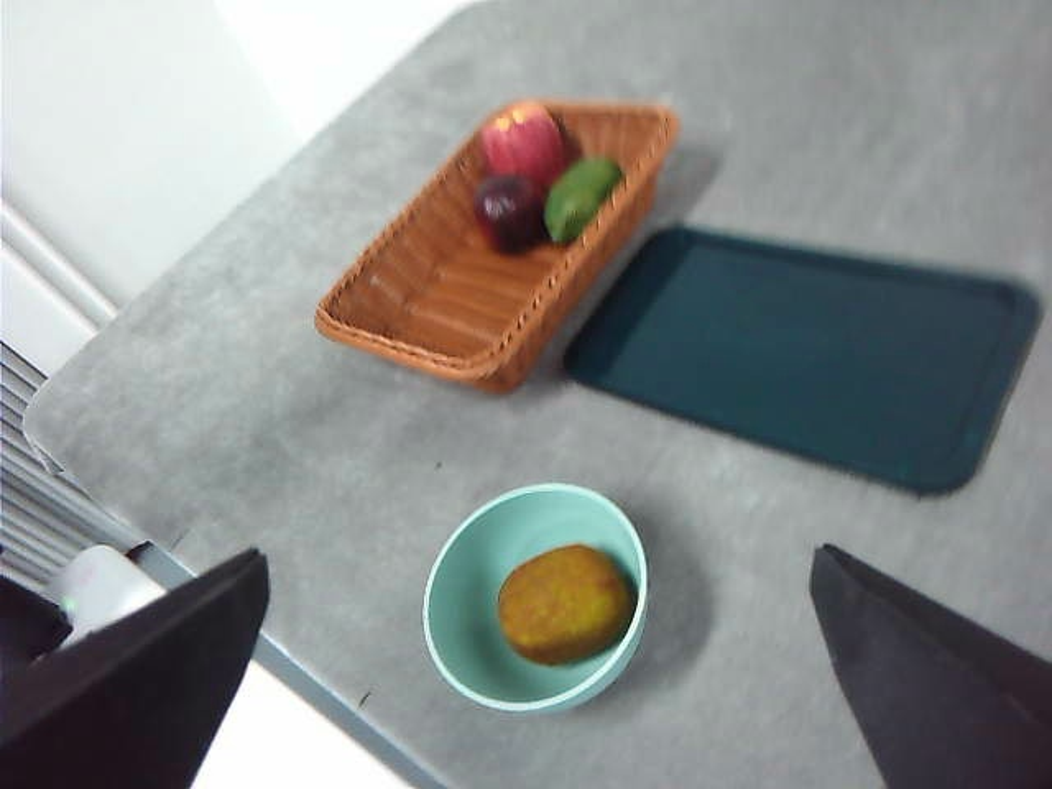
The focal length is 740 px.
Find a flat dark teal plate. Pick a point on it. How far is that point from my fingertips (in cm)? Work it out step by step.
Where the fingertips would meet: at (545, 570), depth ≈ 12.3 cm
Flat dark teal plate: at (806, 354), depth ≈ 47.1 cm
Ahead = object depth - fingertip depth = 47.1 - 12.3 = 34.8 cm
Right of the fingertips ≈ 16.8 cm
Down from the fingertips ≈ -5.4 cm
Total distance = √(ahead² + right² + down²) = √(34.8² + 16.8² + (-5.4)²) = 39.0 cm
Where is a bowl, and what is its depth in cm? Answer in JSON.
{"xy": [464, 574], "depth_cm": 40.8}
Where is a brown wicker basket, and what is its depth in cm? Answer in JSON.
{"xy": [442, 296], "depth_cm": 61.5}
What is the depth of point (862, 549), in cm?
39.0
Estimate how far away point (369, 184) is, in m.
0.785
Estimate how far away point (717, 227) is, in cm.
57.1
